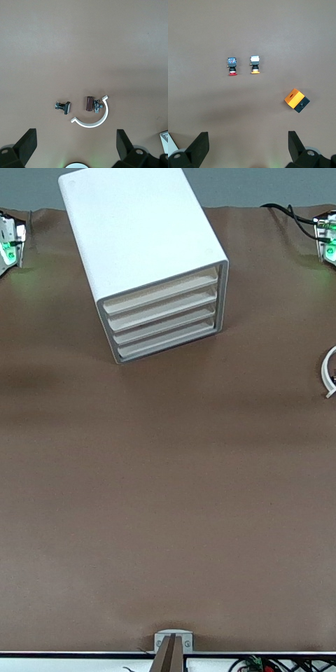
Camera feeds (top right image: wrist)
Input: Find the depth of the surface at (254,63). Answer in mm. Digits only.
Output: 588
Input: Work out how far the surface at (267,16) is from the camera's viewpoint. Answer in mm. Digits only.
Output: 581
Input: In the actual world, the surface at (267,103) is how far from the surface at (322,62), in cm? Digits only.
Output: 31.6
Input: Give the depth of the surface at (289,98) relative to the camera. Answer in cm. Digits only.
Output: 58.5
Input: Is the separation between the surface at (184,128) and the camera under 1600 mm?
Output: yes
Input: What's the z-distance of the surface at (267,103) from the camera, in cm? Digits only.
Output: 63.9
